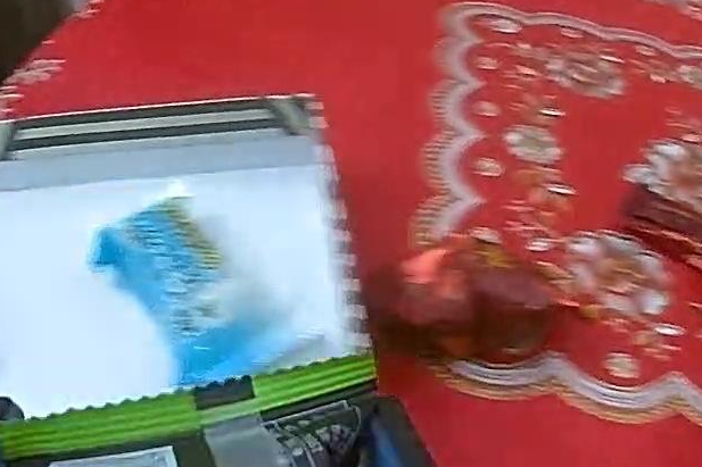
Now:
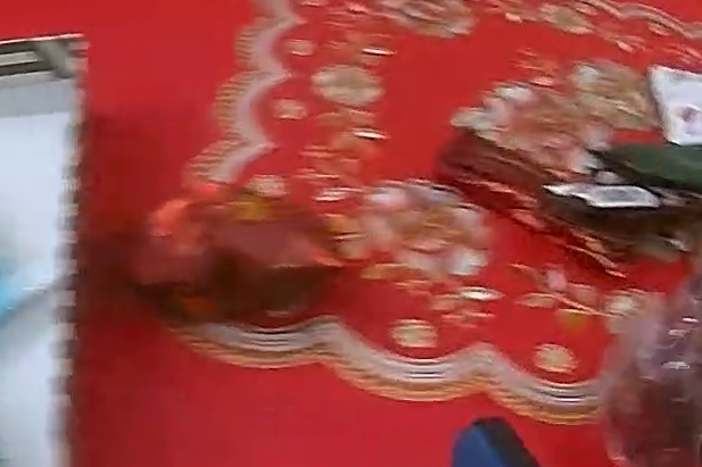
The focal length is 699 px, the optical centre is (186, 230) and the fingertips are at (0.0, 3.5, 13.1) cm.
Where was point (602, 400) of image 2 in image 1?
out of view
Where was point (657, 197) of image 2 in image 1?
out of view
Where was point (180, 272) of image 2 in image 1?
[449, 314]
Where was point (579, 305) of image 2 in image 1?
out of view
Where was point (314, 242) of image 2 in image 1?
[547, 286]
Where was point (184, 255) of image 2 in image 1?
[448, 299]
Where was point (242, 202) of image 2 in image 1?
[487, 251]
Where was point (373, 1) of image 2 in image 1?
[538, 64]
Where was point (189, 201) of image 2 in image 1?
[444, 250]
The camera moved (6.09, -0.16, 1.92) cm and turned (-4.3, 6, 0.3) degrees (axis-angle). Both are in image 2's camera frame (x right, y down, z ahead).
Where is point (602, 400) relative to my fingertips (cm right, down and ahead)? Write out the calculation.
In image 1: out of view, so can't triangulate
Estimated depth ≈ 18.9 cm
Right of the camera ≈ 13.2 cm
Down from the camera ≈ 5.4 cm
Offset = (right, down, depth) - fingertips = (13.2, 5.4, 18.9) - (0.0, 3.5, 13.1) = (13.2, 1.9, 5.8) cm
Between the fingers? no
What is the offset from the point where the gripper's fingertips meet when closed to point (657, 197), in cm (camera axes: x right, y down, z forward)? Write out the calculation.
In image 1: out of view, so can't triangulate
Estimated depth ≈ 21.2 cm
Right of the camera ≈ 17.1 cm
Down from the camera ≈ -1.2 cm
Offset = (right, down, depth) - fingertips = (17.1, -1.2, 21.2) - (0.0, 3.5, 13.1) = (17.1, -4.7, 8.1) cm
Between the fingers? no
